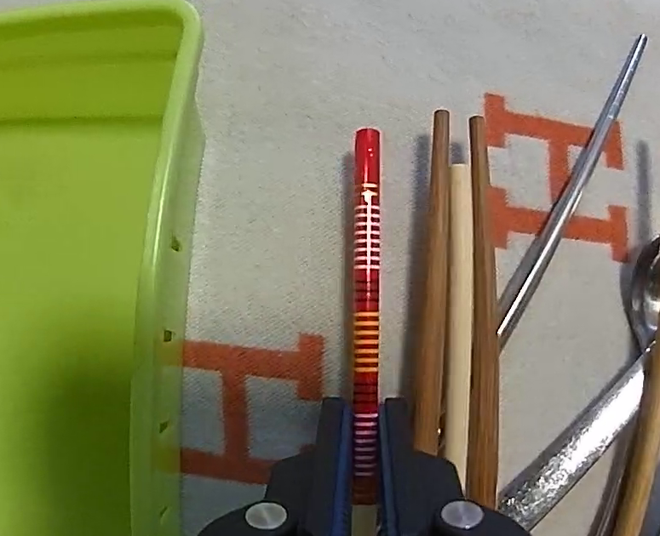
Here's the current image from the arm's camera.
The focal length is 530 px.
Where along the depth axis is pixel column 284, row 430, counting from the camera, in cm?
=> The z-distance from the camera to pixel column 284, row 430 is 13 cm.
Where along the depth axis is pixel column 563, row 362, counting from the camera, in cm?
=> The z-distance from the camera to pixel column 563, row 362 is 13 cm.
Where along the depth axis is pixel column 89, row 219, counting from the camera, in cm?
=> The z-distance from the camera to pixel column 89, row 219 is 13 cm.
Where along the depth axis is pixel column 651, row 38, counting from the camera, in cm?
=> The z-distance from the camera to pixel column 651, row 38 is 15 cm.
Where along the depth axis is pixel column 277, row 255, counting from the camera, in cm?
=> The z-distance from the camera to pixel column 277, row 255 is 13 cm.
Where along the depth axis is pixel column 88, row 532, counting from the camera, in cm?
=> The z-distance from the camera to pixel column 88, row 532 is 12 cm.
